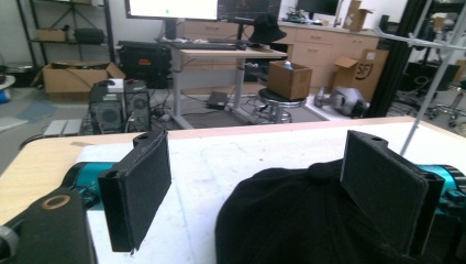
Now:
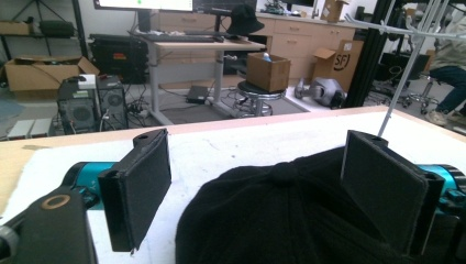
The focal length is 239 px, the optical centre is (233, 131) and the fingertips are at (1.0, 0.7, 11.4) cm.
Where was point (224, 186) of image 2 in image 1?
[262, 183]
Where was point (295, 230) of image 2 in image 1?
[332, 222]
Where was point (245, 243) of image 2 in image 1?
[287, 231]
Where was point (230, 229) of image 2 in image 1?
[272, 219]
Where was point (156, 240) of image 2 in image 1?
[194, 231]
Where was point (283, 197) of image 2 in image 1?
[321, 193]
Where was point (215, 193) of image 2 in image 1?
[254, 188]
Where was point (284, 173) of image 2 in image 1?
[320, 172]
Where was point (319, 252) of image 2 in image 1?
[354, 244]
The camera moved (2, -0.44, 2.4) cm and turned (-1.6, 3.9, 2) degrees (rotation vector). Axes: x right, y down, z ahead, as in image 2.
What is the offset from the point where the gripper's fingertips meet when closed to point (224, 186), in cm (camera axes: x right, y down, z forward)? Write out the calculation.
Match in image 1: (262, 183)
Lens distortion: small
Without the rotation = (262, 183) rotated by (1.6, -3.9, -2) degrees = (247, 175)
Parallax in x = 247 - 224 = 23 px
Pixels from centre = 247 - 233 = 14 px
Depth = (focal length * move right - pixels from centre * move ahead) / parallax = (239 * 2 - 14 * 2.4) / 23 = (478 - 33.6) / 23 = 444.4 / 23 = 19.3 cm
Right of the camera = (x - centre x) * depth / focal length = (224 - 233) * 19.3 / 239 = -0.7 cm
Down from the camera = (y - centre y) * depth / focal length = (186 - 131) * 19.3 / 239 = 4.4 cm
From the fingertips = (right, down, depth) - fingertips = (-0.7, 4.4, 19.3) - (1.0, 0.7, 11.4) = (-1.7, 3.7, 7.9) cm
Would the fingertips close on that exact spot? no
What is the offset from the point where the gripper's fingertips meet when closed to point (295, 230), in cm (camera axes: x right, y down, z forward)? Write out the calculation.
Match in image 1: (332, 222)
Lens distortion: small
Without the rotation = (332, 222) rotated by (1.6, -3.9, -2) degrees = (315, 209)
Parallax in y = 209 - 230 = -21 px
Pixels from centre = 209 - 131 = 78 px
Depth = (focal length * move down - pixels from centre * move ahead) / parallax = (239 * (-0.44) - 78 * 2.4) / (-21) = (-105.16 - 187.2) / (-21) = -292.36 / (-21) = 13.9 cm
Right of the camera = (x - centre x) * depth / focal length = (295 - 233) * 13.9 / 239 = 3.6 cm
Down from the camera = (y - centre y) * depth / focal length = (230 - 131) * 13.9 / 239 = 5.8 cm
From the fingertips = (right, down, depth) - fingertips = (3.6, 5.8, 13.9) - (1.0, 0.7, 11.4) = (2.6, 5.1, 2.5) cm
Would the fingertips close on that exact spot? no
